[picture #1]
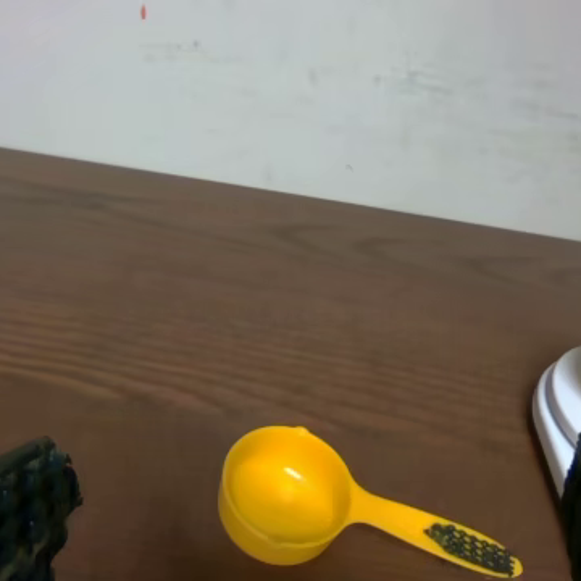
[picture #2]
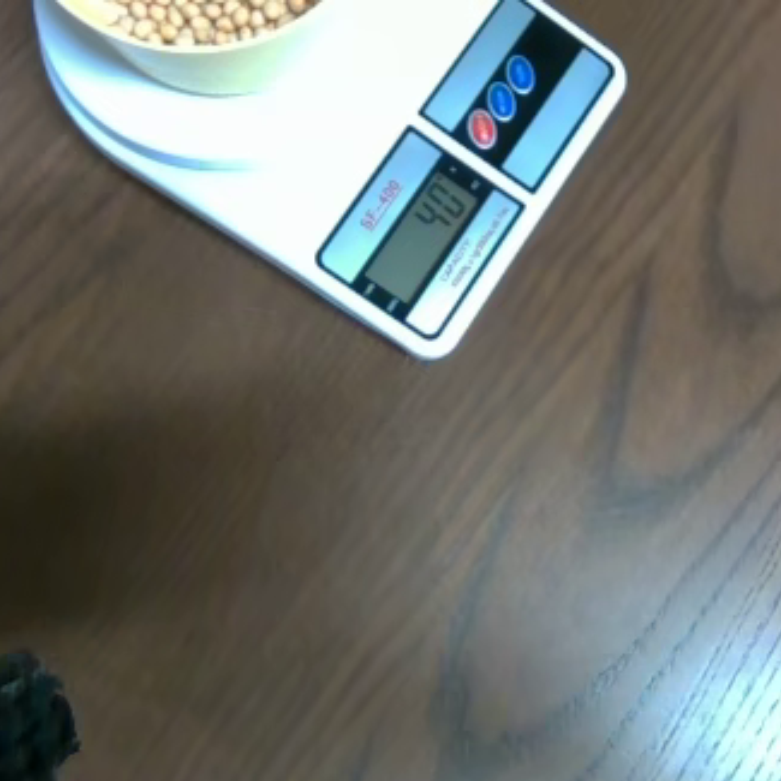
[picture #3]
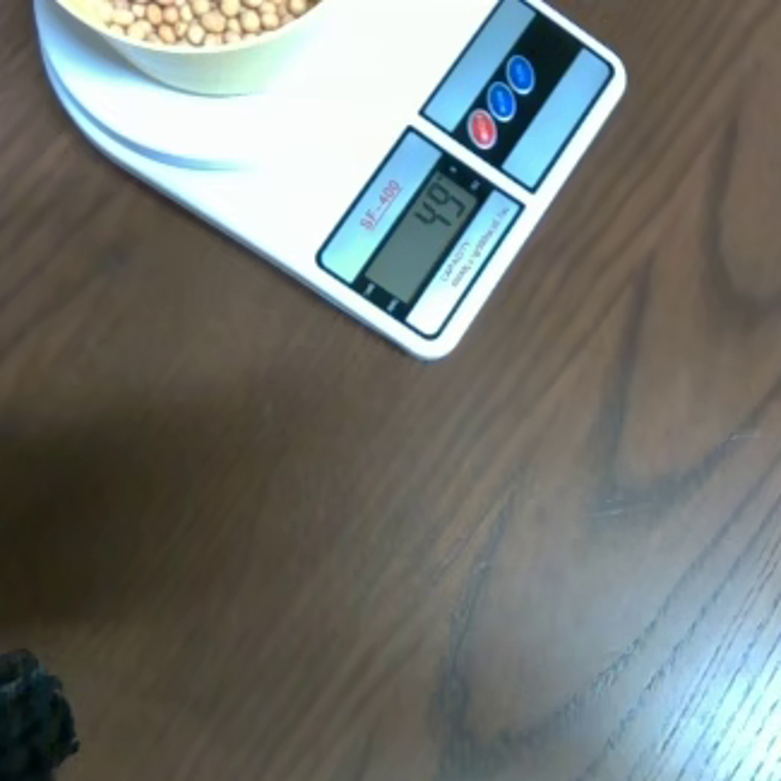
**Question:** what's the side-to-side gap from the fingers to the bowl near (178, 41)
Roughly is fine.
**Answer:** left by 8 centimeters

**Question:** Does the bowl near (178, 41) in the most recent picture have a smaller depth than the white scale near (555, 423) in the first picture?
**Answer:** yes

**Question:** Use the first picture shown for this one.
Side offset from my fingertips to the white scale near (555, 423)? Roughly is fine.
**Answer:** right by 14 centimeters

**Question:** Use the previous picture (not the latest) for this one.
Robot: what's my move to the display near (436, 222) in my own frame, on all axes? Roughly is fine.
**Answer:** right by 0 centimeters, up by 1 centimeter, forward by 24 centimeters

